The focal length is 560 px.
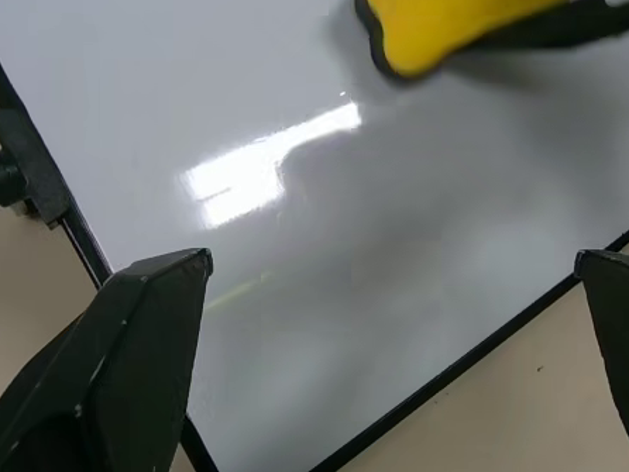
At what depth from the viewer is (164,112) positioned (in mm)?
162

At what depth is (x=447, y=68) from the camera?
19.8cm

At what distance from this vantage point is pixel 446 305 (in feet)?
0.600

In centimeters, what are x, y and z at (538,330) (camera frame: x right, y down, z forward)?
(7.9, 3.3, 19.2)

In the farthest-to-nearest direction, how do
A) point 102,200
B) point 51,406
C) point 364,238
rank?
1. point 364,238
2. point 102,200
3. point 51,406

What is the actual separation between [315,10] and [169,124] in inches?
2.52

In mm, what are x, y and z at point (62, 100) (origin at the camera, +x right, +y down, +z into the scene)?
(-68, -37, 154)

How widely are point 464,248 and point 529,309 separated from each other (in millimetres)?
33

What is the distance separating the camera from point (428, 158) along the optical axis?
0.189 m

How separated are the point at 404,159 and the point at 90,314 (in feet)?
0.437

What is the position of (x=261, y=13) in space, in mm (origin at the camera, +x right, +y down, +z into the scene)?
(-17, -71, 177)

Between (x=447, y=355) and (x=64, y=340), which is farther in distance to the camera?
(x=447, y=355)

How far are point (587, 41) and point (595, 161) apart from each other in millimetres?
65

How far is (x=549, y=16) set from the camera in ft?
0.542

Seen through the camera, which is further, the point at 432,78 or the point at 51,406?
the point at 432,78

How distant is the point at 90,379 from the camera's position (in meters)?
0.063

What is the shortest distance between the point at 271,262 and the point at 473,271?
7.1 cm

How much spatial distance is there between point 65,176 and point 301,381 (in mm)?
86

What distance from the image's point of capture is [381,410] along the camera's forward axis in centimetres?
17.0

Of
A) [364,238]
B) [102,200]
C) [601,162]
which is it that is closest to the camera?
[102,200]

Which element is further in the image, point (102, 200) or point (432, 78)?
point (432, 78)

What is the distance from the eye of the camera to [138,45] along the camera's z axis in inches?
6.39

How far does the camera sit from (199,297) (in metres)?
0.103
